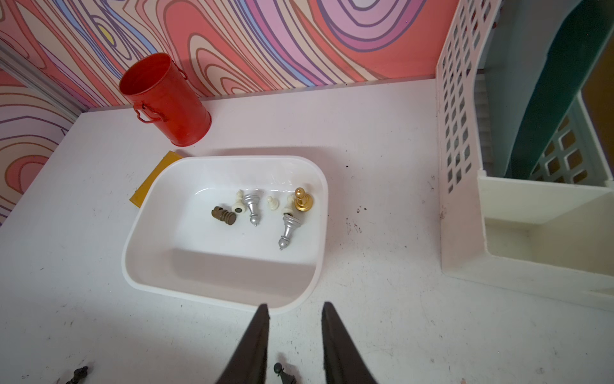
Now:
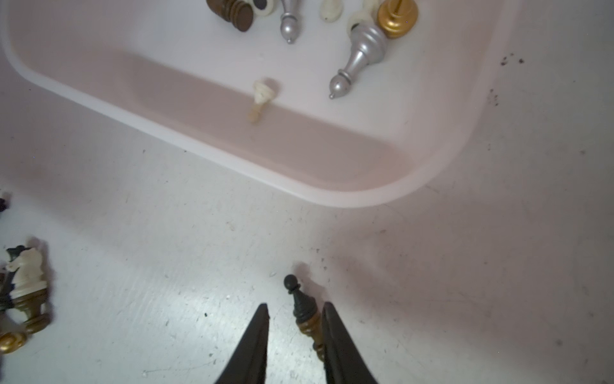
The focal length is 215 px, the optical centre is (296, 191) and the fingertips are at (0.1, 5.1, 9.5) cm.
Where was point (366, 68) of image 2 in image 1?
[295, 229]
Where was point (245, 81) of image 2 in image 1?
[237, 250]
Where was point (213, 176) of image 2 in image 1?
[224, 311]
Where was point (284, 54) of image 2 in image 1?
[254, 231]
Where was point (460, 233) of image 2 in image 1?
[364, 307]
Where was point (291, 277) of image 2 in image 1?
[277, 365]
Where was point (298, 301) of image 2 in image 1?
[284, 380]
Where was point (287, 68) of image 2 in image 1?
[257, 238]
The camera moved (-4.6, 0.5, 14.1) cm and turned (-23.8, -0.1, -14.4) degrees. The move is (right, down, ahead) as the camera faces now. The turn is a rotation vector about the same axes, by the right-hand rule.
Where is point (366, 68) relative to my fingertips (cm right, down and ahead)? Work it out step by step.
Match in image 1: (295, 229)
Lens distortion: small, but non-square pixels can throw off triangulation
Estimated depth ≈ 15.1 cm
Right of the camera ≈ 5.0 cm
Down from the camera ≈ -8.1 cm
From the fingertips = (right, down, depth) - fingertips = (5.0, -8.1, 15.1) - (0.1, 5.1, 9.5) = (4.9, -13.2, 5.6) cm
Between the fingers? no
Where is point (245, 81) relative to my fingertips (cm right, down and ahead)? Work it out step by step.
Match in image 1: (237, 250)
Lens distortion: small, but non-square pixels can throw off triangulation
Estimated depth ≈ 16.5 cm
Right of the camera ≈ -3.9 cm
Down from the camera ≈ -7.9 cm
From the fingertips = (right, down, depth) - fingertips = (-3.9, -7.9, 16.5) - (0.1, 5.1, 9.5) = (-4.0, -13.0, 7.0) cm
Between the fingers? no
